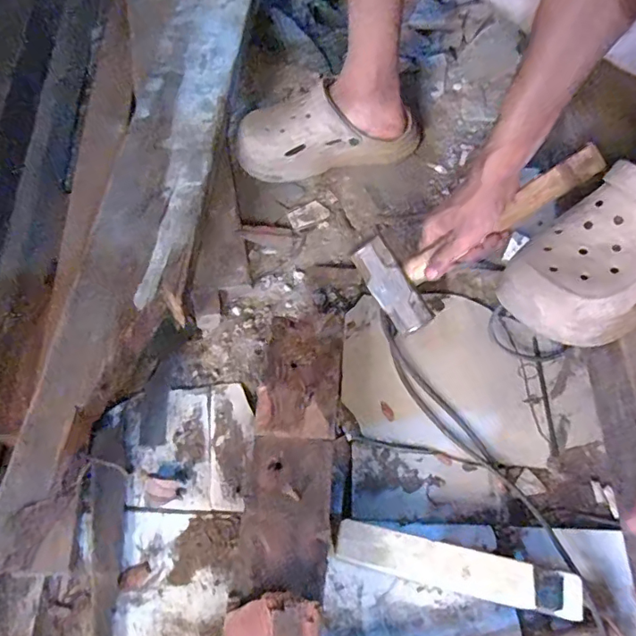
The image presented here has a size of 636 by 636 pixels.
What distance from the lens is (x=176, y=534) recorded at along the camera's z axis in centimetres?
57.6

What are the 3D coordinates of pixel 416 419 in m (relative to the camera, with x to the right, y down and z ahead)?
(0.118, 0.121, 0.607)

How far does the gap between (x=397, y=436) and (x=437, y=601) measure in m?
0.174

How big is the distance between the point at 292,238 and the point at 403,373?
0.858 ft

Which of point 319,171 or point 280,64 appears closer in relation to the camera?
point 319,171

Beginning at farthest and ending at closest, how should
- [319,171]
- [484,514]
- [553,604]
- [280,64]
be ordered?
[280,64]
[319,171]
[484,514]
[553,604]

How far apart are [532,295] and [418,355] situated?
20.8 cm

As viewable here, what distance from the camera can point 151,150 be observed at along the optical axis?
2.160 feet

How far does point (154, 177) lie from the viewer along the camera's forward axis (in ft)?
2.107

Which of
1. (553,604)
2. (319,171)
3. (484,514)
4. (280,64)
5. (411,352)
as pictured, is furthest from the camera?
(280,64)

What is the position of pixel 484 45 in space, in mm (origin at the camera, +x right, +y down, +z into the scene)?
(286, -468, 871)

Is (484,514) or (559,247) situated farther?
(484,514)

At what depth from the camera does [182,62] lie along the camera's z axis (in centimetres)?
74.4

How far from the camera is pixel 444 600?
531mm

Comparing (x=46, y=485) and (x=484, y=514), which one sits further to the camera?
(x=484, y=514)

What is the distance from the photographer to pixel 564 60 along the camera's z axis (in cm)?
44.1

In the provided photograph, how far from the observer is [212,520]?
0.578 m

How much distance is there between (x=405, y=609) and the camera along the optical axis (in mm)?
529

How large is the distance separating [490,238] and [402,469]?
27.7cm

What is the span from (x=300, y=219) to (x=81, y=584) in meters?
0.536

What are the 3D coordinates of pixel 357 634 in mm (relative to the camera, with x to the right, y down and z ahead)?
(41, 323, 518)

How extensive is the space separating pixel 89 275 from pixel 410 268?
0.360 m

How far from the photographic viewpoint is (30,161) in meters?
0.772
